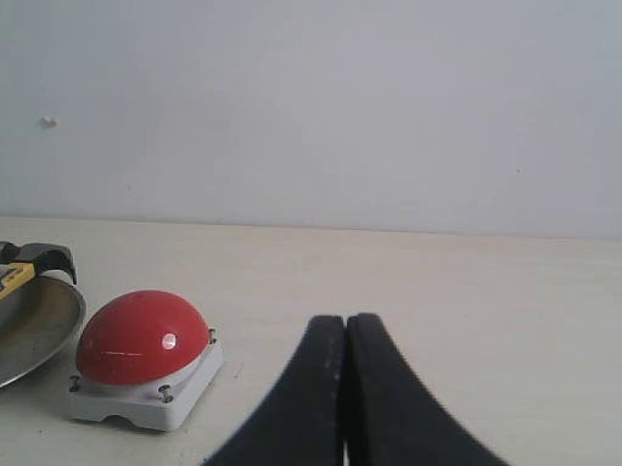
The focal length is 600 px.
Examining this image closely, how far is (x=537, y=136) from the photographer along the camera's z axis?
61.9 centimetres

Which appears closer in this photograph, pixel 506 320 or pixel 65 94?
pixel 506 320

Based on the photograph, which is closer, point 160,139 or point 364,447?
point 364,447

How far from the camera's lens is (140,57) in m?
0.648

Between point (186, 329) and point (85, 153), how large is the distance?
1.207 feet

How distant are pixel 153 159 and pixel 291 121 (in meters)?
0.172

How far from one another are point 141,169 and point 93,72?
120 mm

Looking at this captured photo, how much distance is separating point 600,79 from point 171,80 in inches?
17.63

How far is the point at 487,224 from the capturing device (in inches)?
26.62

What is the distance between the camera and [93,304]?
575 millimetres

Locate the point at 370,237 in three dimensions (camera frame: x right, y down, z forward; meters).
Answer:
(0.068, 0.006, 0.682)

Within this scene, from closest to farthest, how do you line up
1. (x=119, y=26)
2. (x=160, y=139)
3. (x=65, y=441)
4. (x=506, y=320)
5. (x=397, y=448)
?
(x=397, y=448), (x=65, y=441), (x=506, y=320), (x=119, y=26), (x=160, y=139)

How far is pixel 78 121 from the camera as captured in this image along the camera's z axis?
0.696 m

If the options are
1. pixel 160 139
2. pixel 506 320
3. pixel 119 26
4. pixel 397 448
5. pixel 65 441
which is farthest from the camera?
pixel 160 139

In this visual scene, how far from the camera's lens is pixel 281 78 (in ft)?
2.076

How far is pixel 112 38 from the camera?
2.108ft

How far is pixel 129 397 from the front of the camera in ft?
1.361

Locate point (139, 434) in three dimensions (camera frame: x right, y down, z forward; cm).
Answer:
(-11.4, 13.5, 42.2)

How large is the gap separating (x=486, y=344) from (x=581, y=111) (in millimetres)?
275

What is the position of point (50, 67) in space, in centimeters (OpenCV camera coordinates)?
(-28.7, -18.3, 67.0)

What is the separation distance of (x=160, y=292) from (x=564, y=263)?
40.7 centimetres

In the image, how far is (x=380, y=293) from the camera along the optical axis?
0.573 meters

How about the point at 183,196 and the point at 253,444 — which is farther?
the point at 183,196
